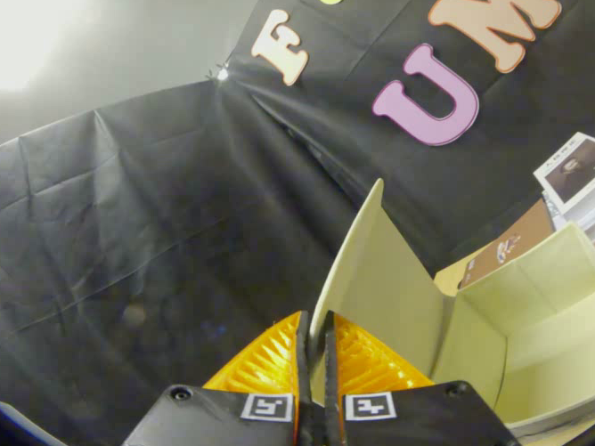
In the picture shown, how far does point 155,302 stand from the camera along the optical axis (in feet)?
2.048

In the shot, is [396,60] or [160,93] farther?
[160,93]

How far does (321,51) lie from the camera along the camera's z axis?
3.049ft

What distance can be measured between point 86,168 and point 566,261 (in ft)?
3.635

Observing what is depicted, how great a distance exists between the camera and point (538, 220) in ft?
1.521

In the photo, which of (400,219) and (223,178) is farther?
(400,219)

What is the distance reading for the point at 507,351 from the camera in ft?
1.075

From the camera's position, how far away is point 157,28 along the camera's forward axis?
994mm

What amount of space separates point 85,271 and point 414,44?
1.205 metres

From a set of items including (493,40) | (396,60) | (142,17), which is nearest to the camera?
(493,40)

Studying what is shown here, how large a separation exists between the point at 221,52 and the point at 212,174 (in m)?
0.920

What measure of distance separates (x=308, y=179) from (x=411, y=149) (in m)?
0.401

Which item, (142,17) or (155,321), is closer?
(155,321)

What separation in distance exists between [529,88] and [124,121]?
52.50 inches

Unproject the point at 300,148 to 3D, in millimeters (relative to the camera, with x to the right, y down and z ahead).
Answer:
(10, -356, 1177)

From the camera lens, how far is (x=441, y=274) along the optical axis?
35.00 inches

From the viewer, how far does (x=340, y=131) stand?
3.549 feet

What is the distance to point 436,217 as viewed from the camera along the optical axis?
3.259 feet

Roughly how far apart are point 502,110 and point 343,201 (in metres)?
0.679

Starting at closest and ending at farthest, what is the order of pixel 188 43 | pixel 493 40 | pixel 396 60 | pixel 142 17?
pixel 493 40 < pixel 396 60 < pixel 142 17 < pixel 188 43

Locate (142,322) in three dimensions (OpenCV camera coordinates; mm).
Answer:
(-365, 274, 581)

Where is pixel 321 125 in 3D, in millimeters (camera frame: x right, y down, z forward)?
(91, -450, 1119)

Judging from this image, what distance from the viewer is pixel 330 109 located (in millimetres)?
1062
